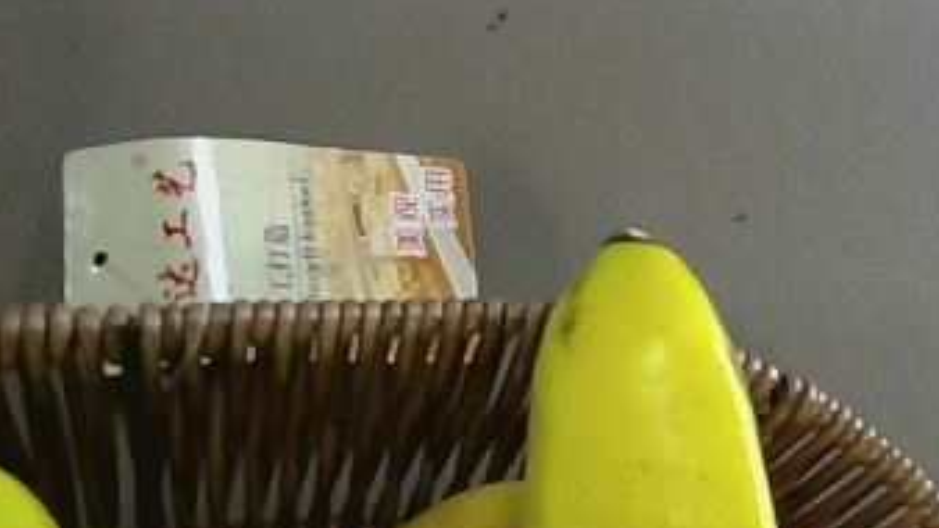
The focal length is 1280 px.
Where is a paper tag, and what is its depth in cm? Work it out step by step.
Location: (170, 220)
Edges: (66, 222), (468, 215)
Size in the image = √((468 − 66)² + (222 − 215)²) = 402 px
Real size ≈ 7.2 cm
Depth = focal length × real size ÷ size in the image = 1280 × 7.2 ÷ 402 = 22.9 cm
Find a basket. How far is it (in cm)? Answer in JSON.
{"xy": [226, 451], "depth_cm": 20.8}
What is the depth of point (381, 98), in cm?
25.1
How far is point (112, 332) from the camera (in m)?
0.185
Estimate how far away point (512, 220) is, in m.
0.258
